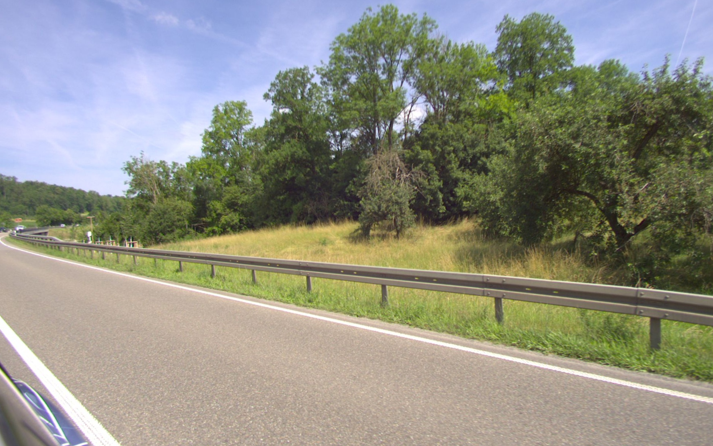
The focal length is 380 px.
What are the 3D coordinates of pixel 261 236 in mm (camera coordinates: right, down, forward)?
(-11494, 1610, 45988)

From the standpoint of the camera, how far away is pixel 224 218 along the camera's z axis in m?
57.2

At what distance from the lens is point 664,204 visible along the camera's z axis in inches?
427

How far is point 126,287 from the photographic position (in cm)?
1020

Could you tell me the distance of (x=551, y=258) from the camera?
15.4 m

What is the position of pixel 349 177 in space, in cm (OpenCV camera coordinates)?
(-74, -479, 4180)

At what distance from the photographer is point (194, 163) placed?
199 feet

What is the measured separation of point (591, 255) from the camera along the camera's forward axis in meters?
14.4

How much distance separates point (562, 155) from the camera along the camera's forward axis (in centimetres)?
1356

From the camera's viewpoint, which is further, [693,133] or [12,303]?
[693,133]

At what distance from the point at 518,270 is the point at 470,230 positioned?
13.3 meters

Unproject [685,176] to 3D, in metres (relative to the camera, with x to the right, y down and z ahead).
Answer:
(9.47, -1.31, 11.12)

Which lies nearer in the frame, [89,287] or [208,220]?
[89,287]

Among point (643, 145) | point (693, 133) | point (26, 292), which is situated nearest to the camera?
point (26, 292)

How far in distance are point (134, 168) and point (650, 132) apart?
2989 inches

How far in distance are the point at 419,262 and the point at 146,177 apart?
6605 centimetres

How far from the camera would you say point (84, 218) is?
48083 mm

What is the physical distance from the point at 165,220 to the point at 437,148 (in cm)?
4987

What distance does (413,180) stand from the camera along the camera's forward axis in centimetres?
3553

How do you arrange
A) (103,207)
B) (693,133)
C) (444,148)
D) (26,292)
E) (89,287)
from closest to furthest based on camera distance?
(26,292)
(89,287)
(693,133)
(444,148)
(103,207)

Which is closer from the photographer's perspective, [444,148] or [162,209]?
[444,148]

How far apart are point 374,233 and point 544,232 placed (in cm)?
1492

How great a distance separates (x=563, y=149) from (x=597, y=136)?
79.3 inches
